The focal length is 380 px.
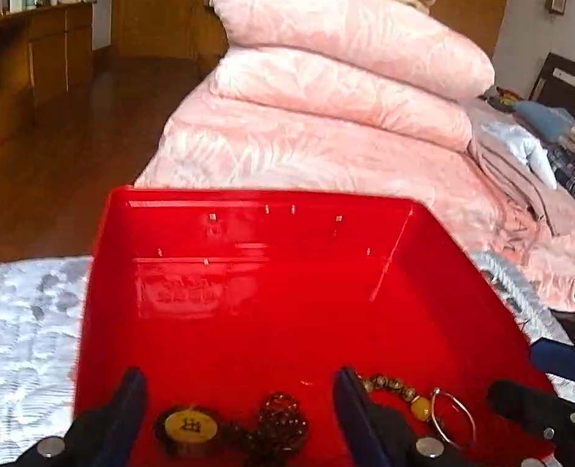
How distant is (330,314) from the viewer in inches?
10.86

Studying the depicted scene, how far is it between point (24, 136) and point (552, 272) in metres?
2.152

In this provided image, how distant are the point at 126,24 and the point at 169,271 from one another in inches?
155.34

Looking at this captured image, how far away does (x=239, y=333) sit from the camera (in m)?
0.245

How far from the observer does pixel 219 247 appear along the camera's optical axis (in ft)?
0.957

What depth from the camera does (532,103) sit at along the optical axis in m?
1.764

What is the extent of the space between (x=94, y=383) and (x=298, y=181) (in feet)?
1.798

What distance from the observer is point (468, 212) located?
27.81 inches

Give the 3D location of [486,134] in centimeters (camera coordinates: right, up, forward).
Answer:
(58.9, 30.5, 97.9)

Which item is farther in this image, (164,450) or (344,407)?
(164,450)

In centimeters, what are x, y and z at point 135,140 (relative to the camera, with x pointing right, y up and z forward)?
(-68.9, 44.9, 162.3)

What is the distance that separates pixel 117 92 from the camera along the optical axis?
2.209m

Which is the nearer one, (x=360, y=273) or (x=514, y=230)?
(x=360, y=273)

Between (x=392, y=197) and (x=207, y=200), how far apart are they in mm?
150

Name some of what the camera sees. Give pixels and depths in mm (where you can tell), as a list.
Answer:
- silver bangle (453, 420)
- brown bead necklace (270, 432)
- red tray (257, 199): 278 mm
- yellow pendant (188, 425): 175 mm

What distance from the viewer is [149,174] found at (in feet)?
2.222

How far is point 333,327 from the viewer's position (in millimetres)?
266

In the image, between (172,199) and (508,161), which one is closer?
(172,199)
